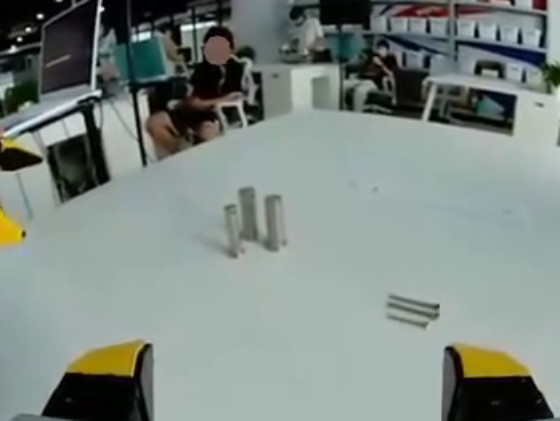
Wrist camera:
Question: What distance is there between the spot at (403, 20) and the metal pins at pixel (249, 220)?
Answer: Best guess: 5277 mm.

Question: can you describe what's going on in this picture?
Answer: a pale tabletop has a few small metal cylinders standing upright and some thin metal pieces lying flat, with yellow and black gripper tips at the bottom edge. behind the table is a busy room with people sitting around, desks, and shelves full of white bins.

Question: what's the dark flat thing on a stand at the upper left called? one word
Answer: monitor

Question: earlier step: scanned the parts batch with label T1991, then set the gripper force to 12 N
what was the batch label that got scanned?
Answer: the batch label scanned was T1991.

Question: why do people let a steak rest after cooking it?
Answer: resting lets the juices settle back into the meat so fewer run out when you cut it.

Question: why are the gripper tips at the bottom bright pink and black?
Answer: they're yellow and black, not pink

